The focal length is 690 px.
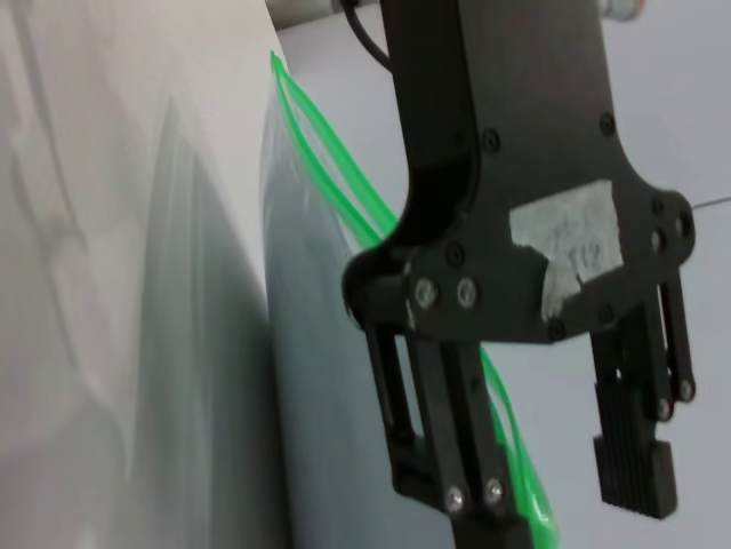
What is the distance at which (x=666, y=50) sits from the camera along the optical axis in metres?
0.592

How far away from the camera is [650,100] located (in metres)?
0.578

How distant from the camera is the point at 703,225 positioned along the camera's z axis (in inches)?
20.75

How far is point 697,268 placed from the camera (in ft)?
1.692

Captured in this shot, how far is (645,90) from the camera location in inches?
22.92

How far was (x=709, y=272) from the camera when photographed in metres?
0.512

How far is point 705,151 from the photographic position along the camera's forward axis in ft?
1.802

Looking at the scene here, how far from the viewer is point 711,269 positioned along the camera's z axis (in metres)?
0.513
